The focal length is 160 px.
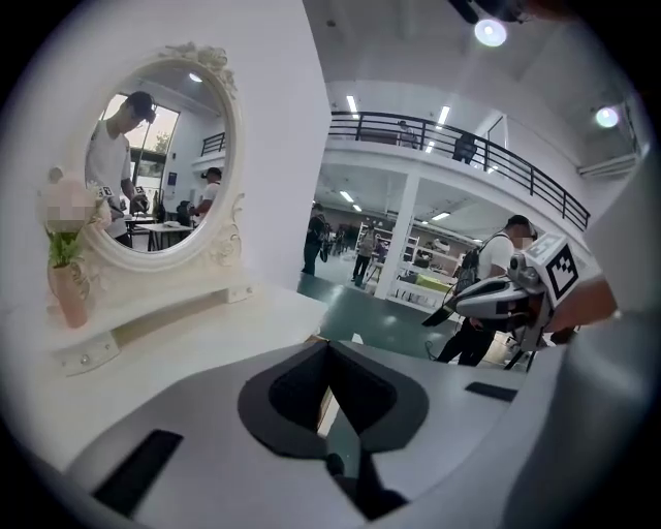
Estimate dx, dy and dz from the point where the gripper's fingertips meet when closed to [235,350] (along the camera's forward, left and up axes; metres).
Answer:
(0.217, 0.238, -0.160)

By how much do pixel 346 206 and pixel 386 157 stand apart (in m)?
2.044

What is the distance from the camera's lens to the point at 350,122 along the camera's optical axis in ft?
7.986

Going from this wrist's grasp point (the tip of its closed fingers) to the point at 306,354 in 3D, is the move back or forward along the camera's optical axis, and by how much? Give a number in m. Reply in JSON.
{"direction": "back", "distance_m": 0.023}

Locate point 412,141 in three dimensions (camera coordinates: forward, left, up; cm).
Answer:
(218.8, -152.5, 225.9)

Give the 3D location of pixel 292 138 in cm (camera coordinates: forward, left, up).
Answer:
(68.3, 18.9, 66.9)

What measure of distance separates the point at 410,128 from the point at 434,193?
1330 millimetres

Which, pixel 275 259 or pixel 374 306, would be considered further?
pixel 374 306

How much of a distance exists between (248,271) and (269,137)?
1.944 feet

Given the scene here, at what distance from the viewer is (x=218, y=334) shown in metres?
0.354

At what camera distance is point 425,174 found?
211.5 cm

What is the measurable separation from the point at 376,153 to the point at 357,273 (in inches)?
107.33

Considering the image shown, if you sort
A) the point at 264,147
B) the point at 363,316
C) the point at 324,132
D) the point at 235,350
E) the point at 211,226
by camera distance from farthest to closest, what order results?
1. the point at 363,316
2. the point at 324,132
3. the point at 264,147
4. the point at 211,226
5. the point at 235,350

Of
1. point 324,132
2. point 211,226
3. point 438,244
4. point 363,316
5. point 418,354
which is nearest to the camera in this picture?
point 211,226

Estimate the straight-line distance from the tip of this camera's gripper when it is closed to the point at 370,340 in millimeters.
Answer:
1793

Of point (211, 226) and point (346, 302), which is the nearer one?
point (211, 226)

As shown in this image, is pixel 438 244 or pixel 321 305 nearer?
pixel 321 305

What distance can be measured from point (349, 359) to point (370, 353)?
0.013 metres

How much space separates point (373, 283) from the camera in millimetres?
3263

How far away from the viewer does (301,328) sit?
0.492m

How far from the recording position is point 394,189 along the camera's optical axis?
326.3 centimetres

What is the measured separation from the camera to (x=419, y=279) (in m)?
3.127

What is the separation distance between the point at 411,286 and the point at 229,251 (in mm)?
3223

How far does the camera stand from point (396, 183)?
2.854 metres

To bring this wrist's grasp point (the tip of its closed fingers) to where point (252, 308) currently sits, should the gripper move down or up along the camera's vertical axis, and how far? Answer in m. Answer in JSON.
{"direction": "down", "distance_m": 0.101}

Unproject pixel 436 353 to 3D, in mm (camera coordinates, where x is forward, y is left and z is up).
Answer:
(1536, -1318, -1087)

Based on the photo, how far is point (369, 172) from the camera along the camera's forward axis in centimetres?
265.9
